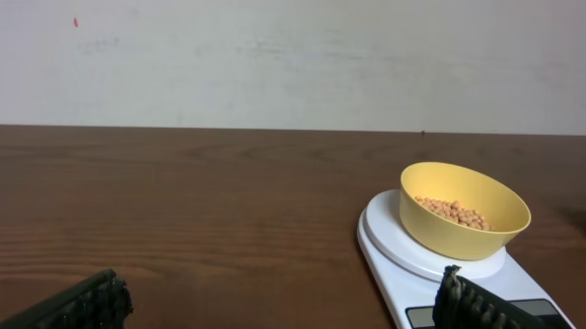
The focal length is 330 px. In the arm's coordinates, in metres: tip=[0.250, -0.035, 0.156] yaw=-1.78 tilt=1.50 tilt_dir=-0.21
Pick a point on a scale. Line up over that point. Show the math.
Scale: pixel (407, 266)
Where the gripper would land: below the image
Error right in the image ≈ 0.123 m
Error up in the image ≈ 0.155 m
Image right, in the arm's axes = (cos(yaw), sin(yaw)) = (cos(-1.78), sin(-1.78)) = (-0.208, -0.978)
Image up, in the arm's axes = (-sin(yaw), cos(yaw)) = (0.978, -0.208)
Move = error right * image right + error up * image up = 0.123 * (-0.208, -0.978) + 0.155 * (0.978, -0.208) = (0.126, -0.153) m
New position = tip + move = (0.250, -0.035) + (0.126, -0.153) = (0.376, -0.188) m
Length of the move = sqrt(0.126^2 + (-0.153)^2) = 0.198 m
Lined up to begin with (within 0.02 m)? 0.198 >= 0.02, so no
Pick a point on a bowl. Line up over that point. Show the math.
Bowl: pixel (442, 181)
Where the gripper would land: below the image
Error right in the image ≈ 0.183 m
Error up in the image ≈ 0.250 m
Image right, in the arm's axes = (cos(yaw), sin(yaw)) = (cos(-1.78), sin(-1.78)) = (-0.208, -0.978)
Image up, in the arm's axes = (-sin(yaw), cos(yaw)) = (0.978, -0.208)
Move = error right * image right + error up * image up = 0.183 * (-0.208, -0.978) + 0.250 * (0.978, -0.208) = (0.206, -0.231) m
New position = tip + move = (0.250, -0.035) + (0.206, -0.231) = (0.456, -0.266) m
Length of the move = sqrt(0.206^2 + (-0.231)^2) = 0.310 m
Lined up to begin with (within 0.02 m)? 0.310 >= 0.02, so no
